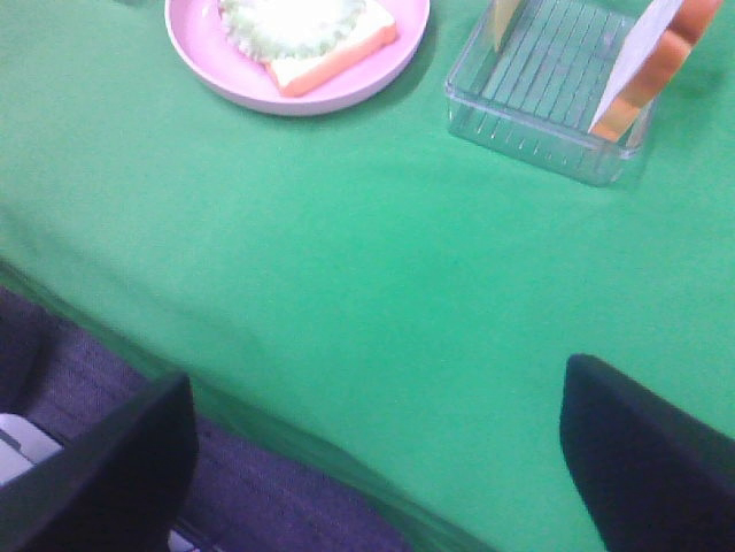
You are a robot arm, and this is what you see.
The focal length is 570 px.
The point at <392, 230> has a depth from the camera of 0.389m.
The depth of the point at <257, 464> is 1.035m.
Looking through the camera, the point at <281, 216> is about 0.395m away.
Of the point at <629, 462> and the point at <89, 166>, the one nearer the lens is the point at <629, 462>.
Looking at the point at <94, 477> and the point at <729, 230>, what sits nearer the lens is the point at <94, 477>.
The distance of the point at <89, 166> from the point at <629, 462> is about 0.417m.
